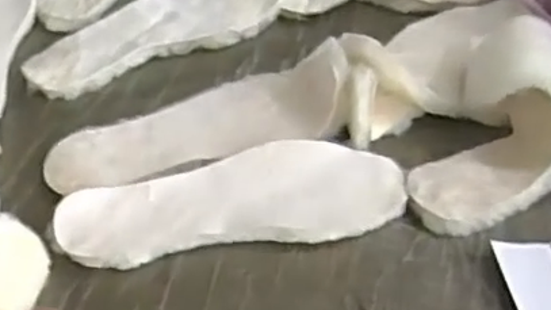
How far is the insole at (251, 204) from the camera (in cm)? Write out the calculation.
Endpoints: (51, 226), (405, 179)
Actual size ≈ 28.1 cm
Size in pixels = √((405 − 51)² + (226 − 179)²) = 357 px
Focal length ≈ 800 px
Distance = focal length × actual size / size in pixels = 800 × 28.1 / 357 = 63.0 cm
